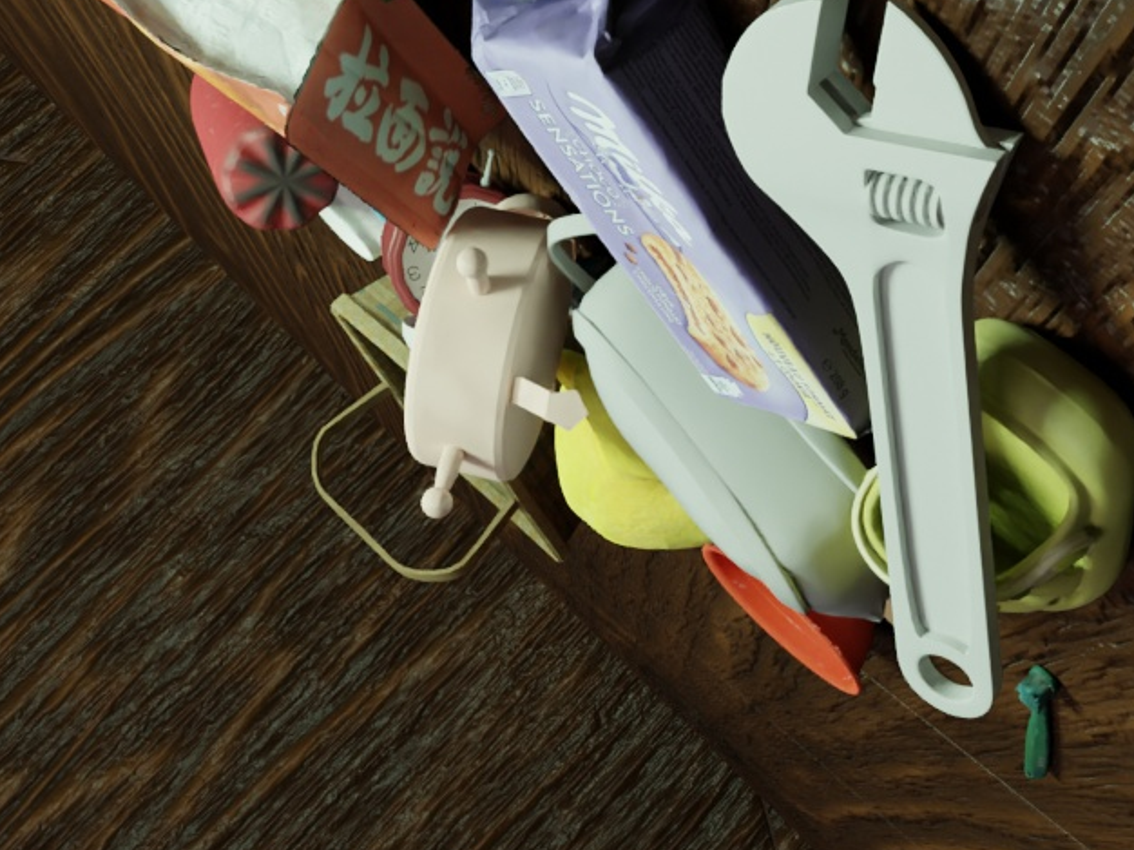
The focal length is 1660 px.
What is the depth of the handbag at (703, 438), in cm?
78.2
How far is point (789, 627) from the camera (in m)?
1.012
